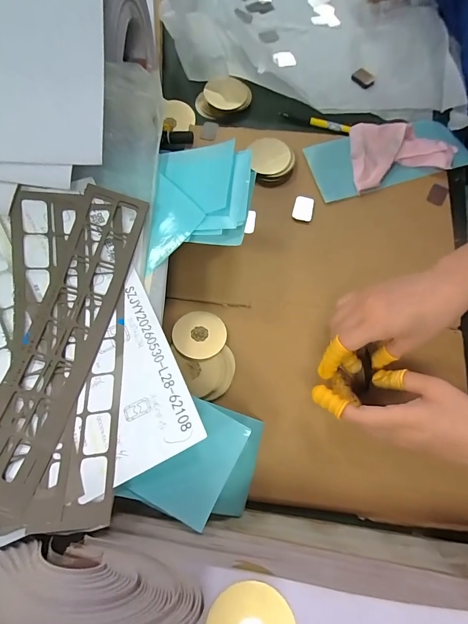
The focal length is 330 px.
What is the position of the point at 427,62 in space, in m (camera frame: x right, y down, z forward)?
(0.290, -0.373, 0.493)

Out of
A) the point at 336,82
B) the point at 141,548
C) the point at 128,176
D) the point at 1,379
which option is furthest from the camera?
the point at 336,82

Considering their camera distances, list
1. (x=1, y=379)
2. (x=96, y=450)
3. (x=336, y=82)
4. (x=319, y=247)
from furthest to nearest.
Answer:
(x=336, y=82) → (x=319, y=247) → (x=1, y=379) → (x=96, y=450)

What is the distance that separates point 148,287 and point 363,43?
0.542 m

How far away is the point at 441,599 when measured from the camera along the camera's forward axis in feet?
0.764

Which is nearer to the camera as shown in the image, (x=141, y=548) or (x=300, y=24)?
(x=141, y=548)

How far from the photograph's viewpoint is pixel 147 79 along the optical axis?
0.366 meters

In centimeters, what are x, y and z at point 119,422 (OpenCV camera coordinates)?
(-9.8, 9.4, 28.1)

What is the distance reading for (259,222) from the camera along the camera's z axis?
428 millimetres

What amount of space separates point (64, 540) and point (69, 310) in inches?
7.65

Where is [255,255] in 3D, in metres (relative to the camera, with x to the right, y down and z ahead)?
(0.027, -0.072, 0.417)

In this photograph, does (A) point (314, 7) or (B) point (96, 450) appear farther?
(A) point (314, 7)

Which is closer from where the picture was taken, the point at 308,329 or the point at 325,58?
the point at 308,329

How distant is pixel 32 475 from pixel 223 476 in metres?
0.154

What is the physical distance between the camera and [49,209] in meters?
0.337

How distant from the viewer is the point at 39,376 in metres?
0.306

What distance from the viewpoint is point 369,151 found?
0.440 meters

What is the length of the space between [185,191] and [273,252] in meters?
0.131

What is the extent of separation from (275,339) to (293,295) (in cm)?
6.2

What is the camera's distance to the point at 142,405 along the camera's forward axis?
0.942 feet

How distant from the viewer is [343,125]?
1.591 ft

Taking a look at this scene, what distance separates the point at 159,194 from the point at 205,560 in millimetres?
344

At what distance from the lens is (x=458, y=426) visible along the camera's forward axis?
277 mm
